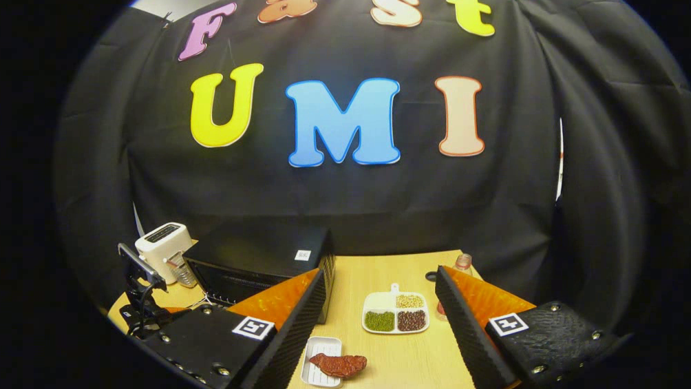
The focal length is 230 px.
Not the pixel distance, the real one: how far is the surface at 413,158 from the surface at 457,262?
0.366 metres

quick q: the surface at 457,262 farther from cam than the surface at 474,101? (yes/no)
no

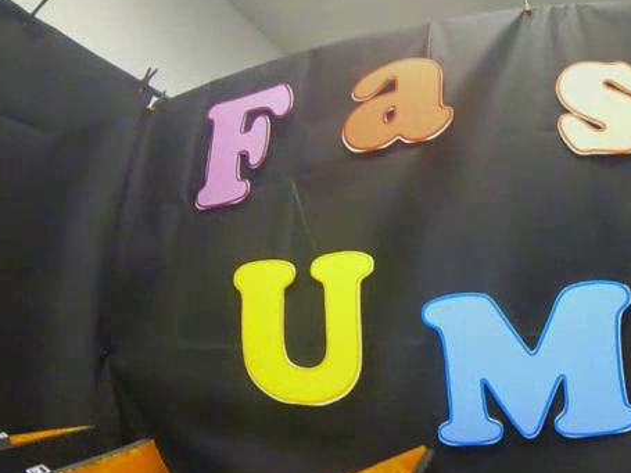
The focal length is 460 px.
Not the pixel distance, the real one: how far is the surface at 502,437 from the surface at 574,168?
0.527 metres

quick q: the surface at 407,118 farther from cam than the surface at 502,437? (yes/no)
yes

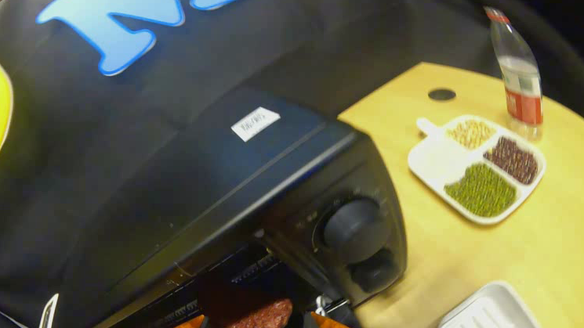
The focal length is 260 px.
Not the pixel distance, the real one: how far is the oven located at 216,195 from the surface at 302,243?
0.053 metres

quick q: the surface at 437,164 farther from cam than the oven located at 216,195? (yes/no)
yes

